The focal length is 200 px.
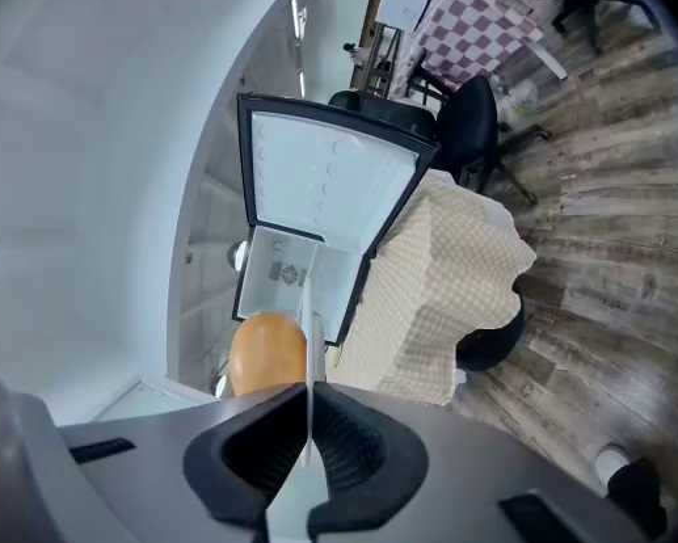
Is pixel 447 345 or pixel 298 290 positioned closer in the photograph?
pixel 447 345

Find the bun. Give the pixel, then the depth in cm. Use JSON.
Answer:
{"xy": [269, 353], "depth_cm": 12.1}

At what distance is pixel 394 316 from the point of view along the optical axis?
0.473m

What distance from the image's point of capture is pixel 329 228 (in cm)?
63.7

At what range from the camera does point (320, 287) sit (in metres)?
0.837

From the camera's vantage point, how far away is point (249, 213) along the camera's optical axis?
614mm

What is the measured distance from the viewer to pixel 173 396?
1280 millimetres

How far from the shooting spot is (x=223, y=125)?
8.010 feet

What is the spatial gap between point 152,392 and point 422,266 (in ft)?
7.986

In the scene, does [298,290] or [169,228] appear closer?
[298,290]

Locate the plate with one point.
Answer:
(311,335)

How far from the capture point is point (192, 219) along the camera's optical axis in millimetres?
1514

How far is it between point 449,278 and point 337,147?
37.7 cm

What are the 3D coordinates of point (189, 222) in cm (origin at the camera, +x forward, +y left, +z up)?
(148.6, 133.8, 47.3)

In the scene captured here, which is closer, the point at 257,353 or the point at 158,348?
the point at 257,353

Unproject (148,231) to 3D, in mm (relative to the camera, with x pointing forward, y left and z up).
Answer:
(1295, 1672, 396)

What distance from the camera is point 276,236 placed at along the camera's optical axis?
90.6cm

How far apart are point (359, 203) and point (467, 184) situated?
1004 mm

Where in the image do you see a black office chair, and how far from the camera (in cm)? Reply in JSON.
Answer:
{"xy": [474, 130], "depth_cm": 71.4}

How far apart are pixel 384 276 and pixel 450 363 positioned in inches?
12.03
